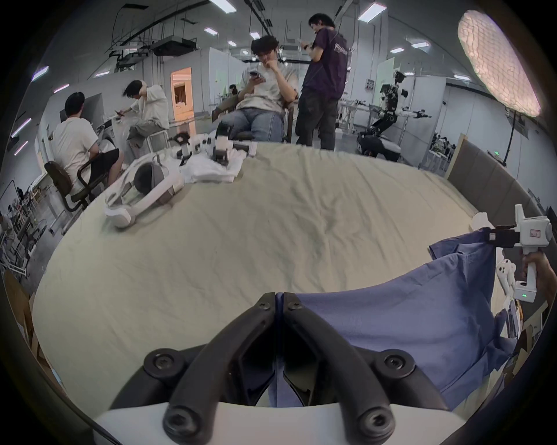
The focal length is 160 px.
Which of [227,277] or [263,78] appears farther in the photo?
[263,78]

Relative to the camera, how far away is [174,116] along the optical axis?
4.860m

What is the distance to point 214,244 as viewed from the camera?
11.70 inches

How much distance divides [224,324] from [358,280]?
0.228m

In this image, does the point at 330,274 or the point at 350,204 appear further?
the point at 350,204

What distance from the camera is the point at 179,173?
1.309ft

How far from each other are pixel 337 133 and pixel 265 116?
8.063ft

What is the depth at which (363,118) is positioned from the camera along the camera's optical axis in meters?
3.549

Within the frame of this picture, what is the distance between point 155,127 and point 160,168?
169.2 cm

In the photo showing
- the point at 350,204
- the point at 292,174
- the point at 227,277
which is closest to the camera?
the point at 227,277

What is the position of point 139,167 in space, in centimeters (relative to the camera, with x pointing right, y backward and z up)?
(-42.7, -36.4, 16.8)

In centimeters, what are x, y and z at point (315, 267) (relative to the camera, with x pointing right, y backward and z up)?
(6.2, -27.3, -7.7)

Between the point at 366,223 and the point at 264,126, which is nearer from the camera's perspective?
the point at 366,223

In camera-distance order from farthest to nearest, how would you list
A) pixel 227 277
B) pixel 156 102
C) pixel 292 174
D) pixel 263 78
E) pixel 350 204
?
1. pixel 156 102
2. pixel 263 78
3. pixel 292 174
4. pixel 350 204
5. pixel 227 277

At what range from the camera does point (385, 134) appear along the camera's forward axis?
3.027 metres

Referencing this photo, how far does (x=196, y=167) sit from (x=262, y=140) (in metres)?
0.515

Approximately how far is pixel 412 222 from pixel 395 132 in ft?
11.961

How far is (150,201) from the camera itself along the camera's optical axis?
325 millimetres

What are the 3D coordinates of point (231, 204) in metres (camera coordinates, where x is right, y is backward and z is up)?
(-0.116, -0.386, 0.044)

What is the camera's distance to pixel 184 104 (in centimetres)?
468.4

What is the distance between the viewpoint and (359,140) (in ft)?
7.331

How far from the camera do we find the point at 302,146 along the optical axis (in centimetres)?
75.8

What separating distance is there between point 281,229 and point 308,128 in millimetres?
1036
